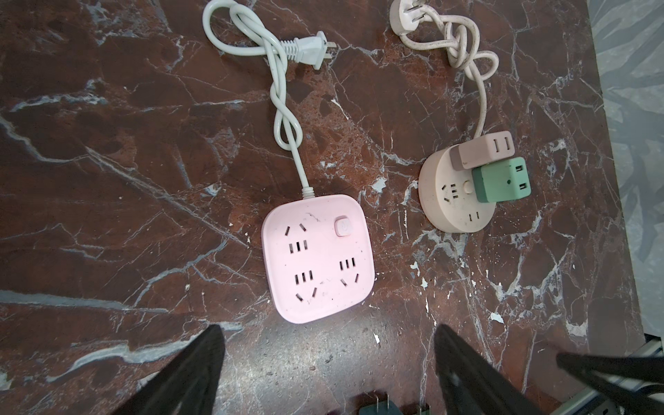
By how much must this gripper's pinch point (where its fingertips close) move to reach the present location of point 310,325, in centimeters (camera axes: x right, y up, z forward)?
(-1.9, -5.8, 13.5)

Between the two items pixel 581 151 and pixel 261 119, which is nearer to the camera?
pixel 261 119

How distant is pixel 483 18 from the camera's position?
0.363 m

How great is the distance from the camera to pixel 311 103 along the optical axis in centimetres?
24.9

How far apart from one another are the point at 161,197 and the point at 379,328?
0.243 m

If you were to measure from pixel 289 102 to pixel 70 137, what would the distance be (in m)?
0.175

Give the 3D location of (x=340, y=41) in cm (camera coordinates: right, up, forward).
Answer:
(1.1, 17.8, 26.8)

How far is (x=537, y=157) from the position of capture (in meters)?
0.384

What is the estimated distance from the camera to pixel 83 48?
18.4 cm

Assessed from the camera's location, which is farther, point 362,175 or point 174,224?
point 362,175

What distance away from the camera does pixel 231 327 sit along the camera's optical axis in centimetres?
20.5

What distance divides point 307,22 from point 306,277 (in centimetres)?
25.1

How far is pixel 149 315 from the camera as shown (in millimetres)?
185

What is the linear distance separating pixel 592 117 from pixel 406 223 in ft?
1.629

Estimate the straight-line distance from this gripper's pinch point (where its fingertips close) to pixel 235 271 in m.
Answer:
0.144

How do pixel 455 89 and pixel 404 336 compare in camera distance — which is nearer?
pixel 404 336

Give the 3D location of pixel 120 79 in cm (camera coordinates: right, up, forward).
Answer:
(-17.3, 9.8, 19.1)

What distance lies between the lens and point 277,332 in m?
0.218

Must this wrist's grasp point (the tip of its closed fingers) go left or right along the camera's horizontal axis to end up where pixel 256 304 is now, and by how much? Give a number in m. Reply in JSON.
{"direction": "left", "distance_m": 0.067}

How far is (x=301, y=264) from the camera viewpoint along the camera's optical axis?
0.201 m

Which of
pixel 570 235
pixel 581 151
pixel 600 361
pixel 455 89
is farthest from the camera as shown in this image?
pixel 581 151

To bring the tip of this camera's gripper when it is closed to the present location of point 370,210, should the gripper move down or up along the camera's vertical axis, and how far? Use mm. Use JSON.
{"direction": "up", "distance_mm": 47}

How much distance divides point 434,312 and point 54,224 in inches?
14.32

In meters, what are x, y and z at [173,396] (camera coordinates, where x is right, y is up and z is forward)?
(-0.044, -0.050, 0.065)

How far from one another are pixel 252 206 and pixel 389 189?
0.505 ft

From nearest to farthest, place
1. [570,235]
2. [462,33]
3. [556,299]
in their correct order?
[462,33]
[556,299]
[570,235]

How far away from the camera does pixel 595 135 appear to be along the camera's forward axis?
45.7cm
